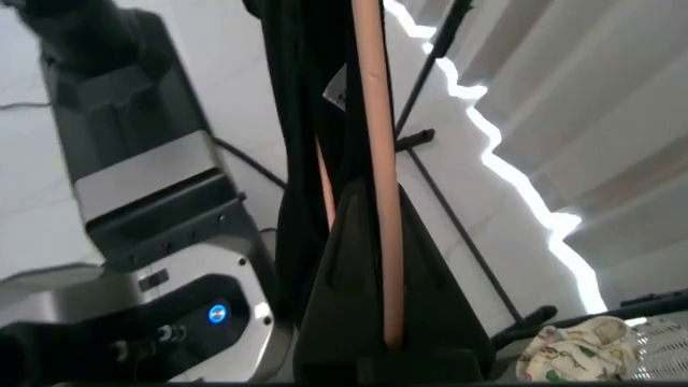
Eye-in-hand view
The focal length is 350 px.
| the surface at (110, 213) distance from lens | 345 mm |
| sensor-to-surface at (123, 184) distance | 356 mm |
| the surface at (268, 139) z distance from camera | 1244 mm |
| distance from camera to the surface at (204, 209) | 373 mm |
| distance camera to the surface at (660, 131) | 823 mm |
